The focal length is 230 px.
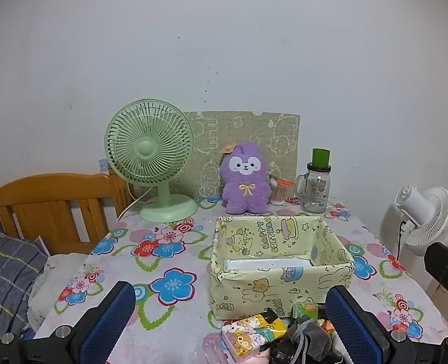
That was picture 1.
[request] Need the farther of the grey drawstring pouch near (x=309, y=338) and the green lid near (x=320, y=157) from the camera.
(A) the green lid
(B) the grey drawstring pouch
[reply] (A) the green lid
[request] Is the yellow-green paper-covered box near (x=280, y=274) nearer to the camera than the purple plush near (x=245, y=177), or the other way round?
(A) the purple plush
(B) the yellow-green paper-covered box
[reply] (B) the yellow-green paper-covered box
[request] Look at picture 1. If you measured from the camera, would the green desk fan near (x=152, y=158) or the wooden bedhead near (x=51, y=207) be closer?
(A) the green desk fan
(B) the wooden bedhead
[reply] (A) the green desk fan
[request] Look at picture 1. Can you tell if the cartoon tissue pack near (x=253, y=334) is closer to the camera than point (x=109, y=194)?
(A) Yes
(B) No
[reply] (A) Yes
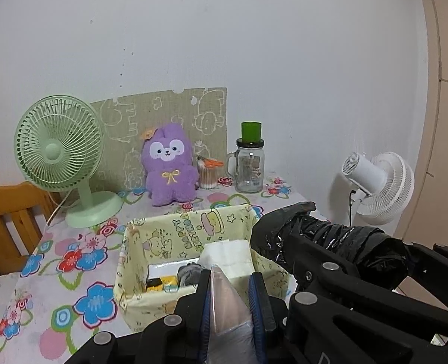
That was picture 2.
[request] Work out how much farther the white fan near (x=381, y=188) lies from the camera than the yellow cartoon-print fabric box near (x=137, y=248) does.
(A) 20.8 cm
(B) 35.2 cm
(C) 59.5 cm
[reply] (B) 35.2 cm
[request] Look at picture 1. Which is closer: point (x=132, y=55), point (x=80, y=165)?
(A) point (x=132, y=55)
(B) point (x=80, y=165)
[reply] (A) point (x=132, y=55)
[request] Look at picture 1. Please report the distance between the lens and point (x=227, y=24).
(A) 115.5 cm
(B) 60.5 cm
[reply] (B) 60.5 cm
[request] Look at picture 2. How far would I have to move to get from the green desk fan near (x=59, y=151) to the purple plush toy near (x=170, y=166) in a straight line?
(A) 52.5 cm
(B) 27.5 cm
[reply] (B) 27.5 cm
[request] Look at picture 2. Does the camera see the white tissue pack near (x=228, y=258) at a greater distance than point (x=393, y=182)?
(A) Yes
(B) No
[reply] (B) No
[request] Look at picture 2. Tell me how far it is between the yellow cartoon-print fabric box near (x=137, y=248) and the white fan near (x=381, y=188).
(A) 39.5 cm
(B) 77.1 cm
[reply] (B) 77.1 cm
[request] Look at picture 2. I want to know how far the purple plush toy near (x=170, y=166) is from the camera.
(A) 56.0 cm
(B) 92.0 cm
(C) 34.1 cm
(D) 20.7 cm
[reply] (A) 56.0 cm
